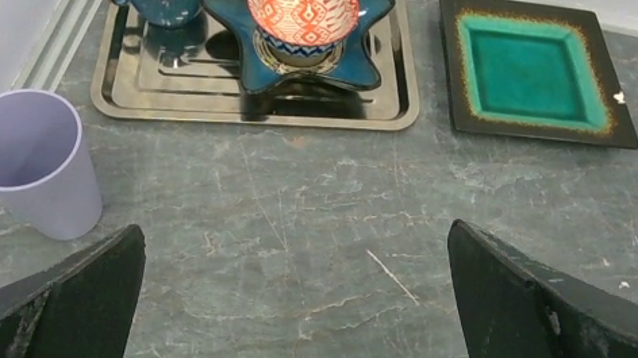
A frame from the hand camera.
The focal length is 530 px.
Centring the lilac cup horizontally in the frame: does it need to travel right or left?
(1) right
(2) left
-> (1)
Is the square teal ceramic dish @ x=530, y=65 too wide for fingers limited to a 92 mm opening?
(1) Yes
(2) No
-> (1)
Toward which side of the frame must the lilac cup be moved to get to the square teal ceramic dish @ x=530, y=65? Choose left or right.
(1) right
(2) left
-> (1)
For the lilac cup to reach the square teal ceramic dish @ x=530, y=65, which depth direction relative to the camera is needed: farther or closer?
(1) farther
(2) closer
-> (1)
If the robot picked up the square teal ceramic dish @ x=530, y=65, which way would it have to carry it in the image to reach the lilac cup, down or up?
(1) up
(2) down
-> (2)
